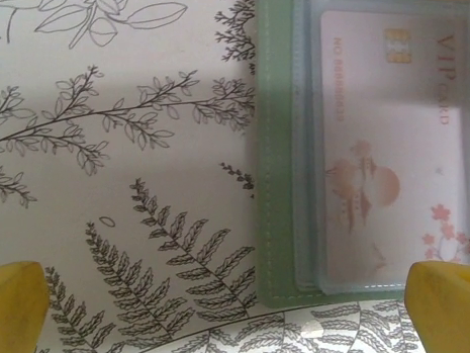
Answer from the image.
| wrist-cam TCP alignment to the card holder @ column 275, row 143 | 0.011 m to the right; 0.014 m up. |
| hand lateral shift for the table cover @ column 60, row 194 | 0.057 m to the left. |
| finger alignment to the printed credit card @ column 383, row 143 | 0.046 m to the right; 0.014 m up. |
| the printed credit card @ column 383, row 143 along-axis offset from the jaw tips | 0.043 m. |
